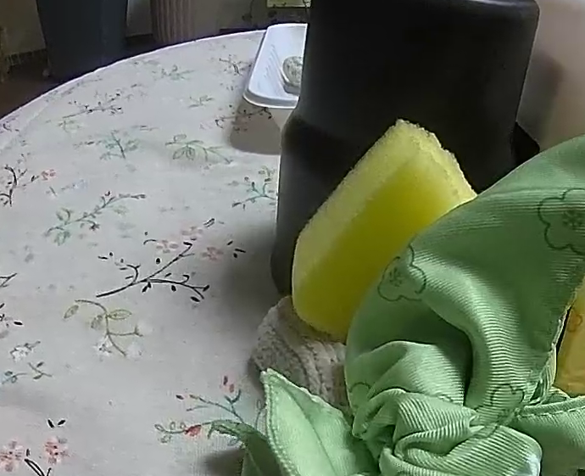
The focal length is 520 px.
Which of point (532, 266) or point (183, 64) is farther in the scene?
point (183, 64)

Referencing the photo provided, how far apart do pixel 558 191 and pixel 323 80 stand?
78 millimetres

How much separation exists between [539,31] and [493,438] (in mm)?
143

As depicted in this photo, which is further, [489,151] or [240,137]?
[240,137]

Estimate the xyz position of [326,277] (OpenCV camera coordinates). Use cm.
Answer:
(0.9, 1.0, 13.1)

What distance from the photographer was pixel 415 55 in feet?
0.42

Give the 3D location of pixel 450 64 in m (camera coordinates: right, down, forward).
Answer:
(0.039, -0.047, 0.129)

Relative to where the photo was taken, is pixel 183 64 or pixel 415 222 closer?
pixel 415 222

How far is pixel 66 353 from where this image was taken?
172 millimetres

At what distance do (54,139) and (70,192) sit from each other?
0.08 metres

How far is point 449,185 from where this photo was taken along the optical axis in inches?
4.63

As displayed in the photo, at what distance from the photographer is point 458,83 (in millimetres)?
132

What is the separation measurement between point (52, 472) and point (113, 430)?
0.02m

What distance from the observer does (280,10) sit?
5.849 feet

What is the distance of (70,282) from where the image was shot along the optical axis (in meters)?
0.20

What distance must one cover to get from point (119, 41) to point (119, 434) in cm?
208.3

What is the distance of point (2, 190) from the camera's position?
0.885 ft

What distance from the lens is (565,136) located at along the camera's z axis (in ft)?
0.52

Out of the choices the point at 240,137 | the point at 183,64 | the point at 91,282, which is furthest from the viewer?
the point at 183,64

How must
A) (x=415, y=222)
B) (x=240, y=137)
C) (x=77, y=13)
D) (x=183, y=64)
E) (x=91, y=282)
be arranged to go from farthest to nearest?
(x=77, y=13), (x=183, y=64), (x=240, y=137), (x=91, y=282), (x=415, y=222)

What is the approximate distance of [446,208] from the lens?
117 mm

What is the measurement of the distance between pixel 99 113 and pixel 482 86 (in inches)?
11.34

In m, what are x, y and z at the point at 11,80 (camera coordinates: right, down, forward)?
(-1.266, -0.733, 2.002)
